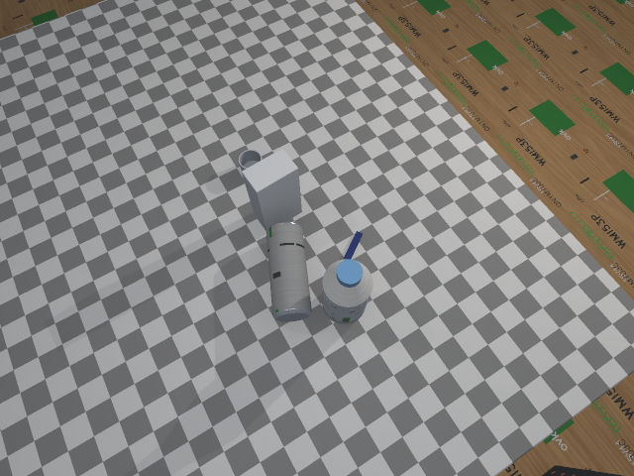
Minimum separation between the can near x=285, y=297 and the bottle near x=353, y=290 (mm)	16
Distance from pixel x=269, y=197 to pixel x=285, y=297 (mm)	135
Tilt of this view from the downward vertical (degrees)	24
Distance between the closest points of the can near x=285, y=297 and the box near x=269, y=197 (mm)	8
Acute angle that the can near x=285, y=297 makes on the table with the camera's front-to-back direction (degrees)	6
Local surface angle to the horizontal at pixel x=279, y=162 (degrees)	0
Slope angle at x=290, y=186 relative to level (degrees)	90
